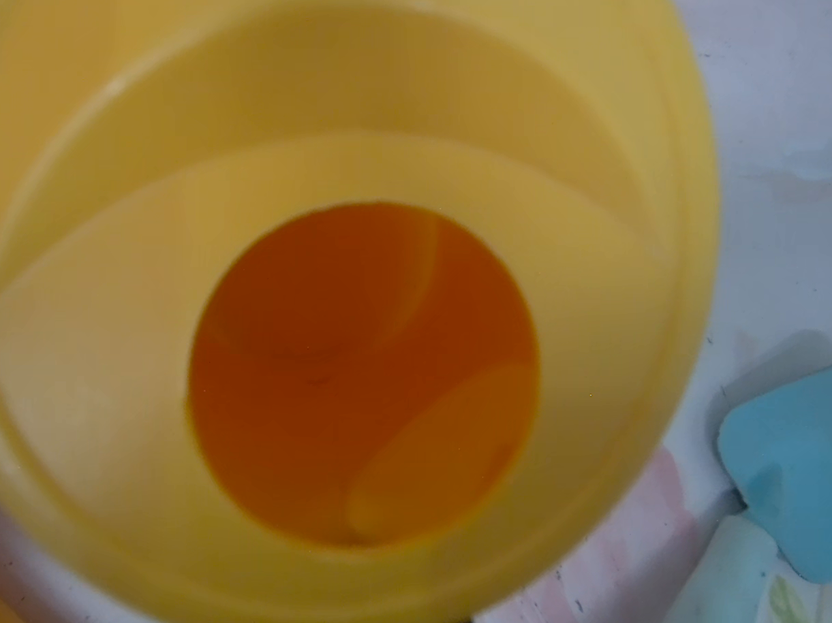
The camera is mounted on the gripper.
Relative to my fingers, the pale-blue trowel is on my right.
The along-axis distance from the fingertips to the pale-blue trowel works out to 3 inches.
